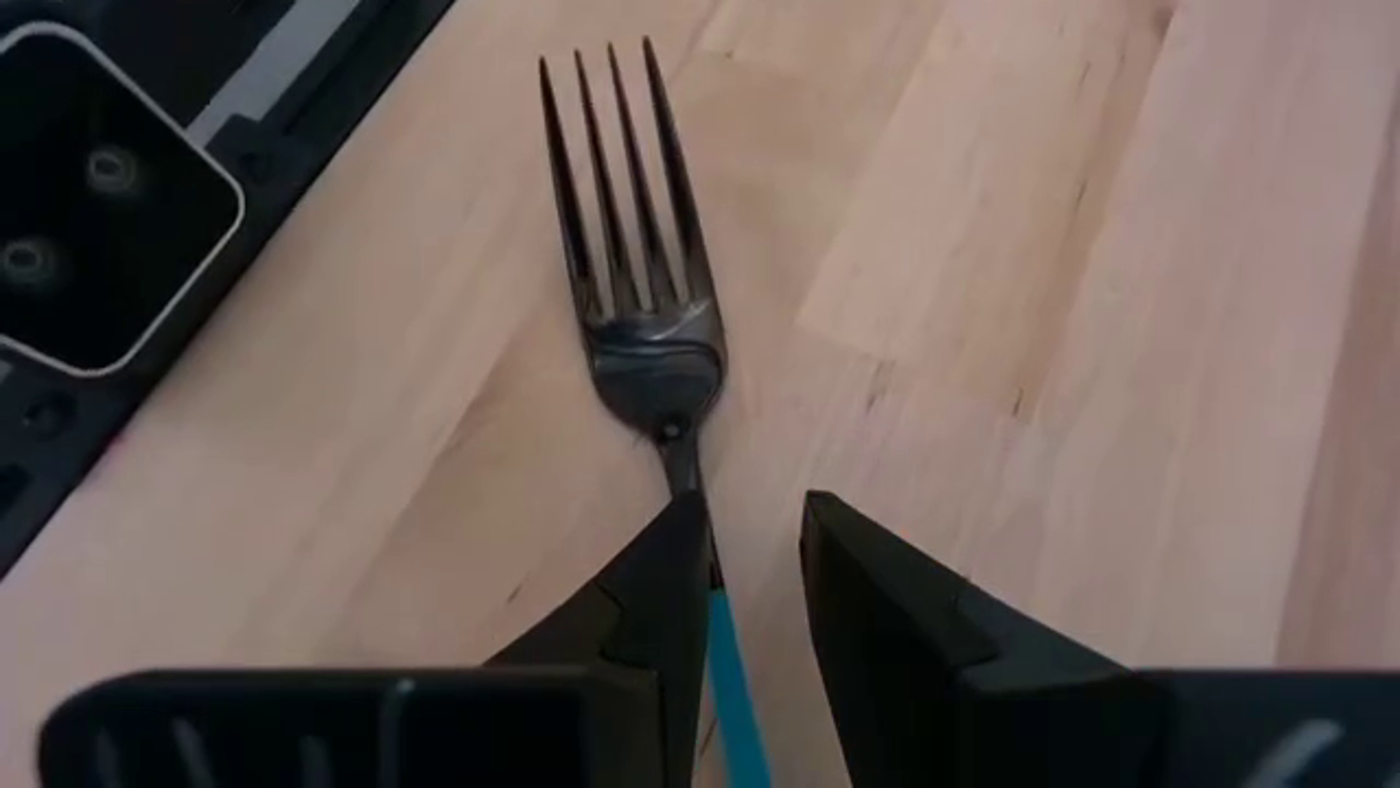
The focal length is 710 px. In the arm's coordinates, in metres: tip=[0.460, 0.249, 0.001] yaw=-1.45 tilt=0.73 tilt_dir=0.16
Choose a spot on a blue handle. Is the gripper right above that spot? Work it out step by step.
Blue handle: pixel (720, 638)
Going straight down, the gripper lands at: (762, 520)
Offset right in the image ~ -0.007 m
Offset up in the image ~ -0.017 m
Image right, in the arm's axes = (cos(yaw), sin(yaw)) = (cos(-1.45), sin(-1.45)) = (0.121, -0.993)
Image up, in the arm's axes = (-sin(yaw), cos(yaw)) = (0.993, 0.121)
Move = offset right * image right + offset up * image up = -0.007 * (0.121, -0.993) + (-0.017) * (0.993, 0.121) = (-0.018, 0.005) m
New position = tip + move = (0.460, 0.249) + (-0.018, 0.005) = (0.442, 0.254) m
Distance to move = sqrt((-0.018)**2 + 0.005**2) = 0.019 m
Lined up (within 0.02 m)? 0.019 < 0.02, so yes
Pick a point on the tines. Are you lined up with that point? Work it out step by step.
Tines: pixel (652, 252)
Going straight down, the gripper lands at: (762, 520)
Offset right in the image ~ -0.018 m
Offset up in the image ~ 0.045 m
Image right, in the arm's axes = (cos(yaw), sin(yaw)) = (cos(-1.45), sin(-1.45)) = (0.121, -0.993)
Image up, in the arm's axes = (-sin(yaw), cos(yaw)) = (0.993, 0.121)
Move = offset right * image right + offset up * image up = -0.018 * (0.121, -0.993) + 0.045 * (0.993, 0.121) = (0.043, 0.023) m
New position = tip + move = (0.460, 0.249) + (0.043, 0.023) = (0.503, 0.272) m
Distance to move = sqrt(0.043**2 + 0.023**2) = 0.049 m
Lined up (within 0.02 m)? 0.049 >= 0.02, so no
